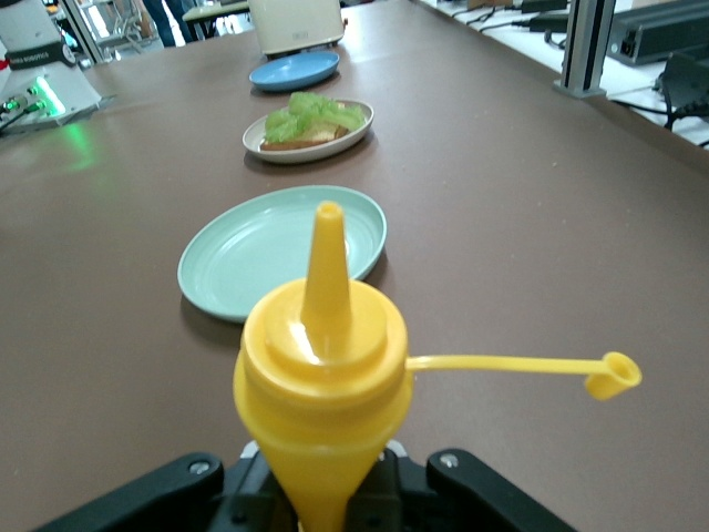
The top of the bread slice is 2 centimetres above the tabletop.
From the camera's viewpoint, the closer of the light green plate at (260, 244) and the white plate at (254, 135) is the light green plate.
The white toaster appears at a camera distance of 104 centimetres.
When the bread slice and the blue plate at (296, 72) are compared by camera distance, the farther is the blue plate.
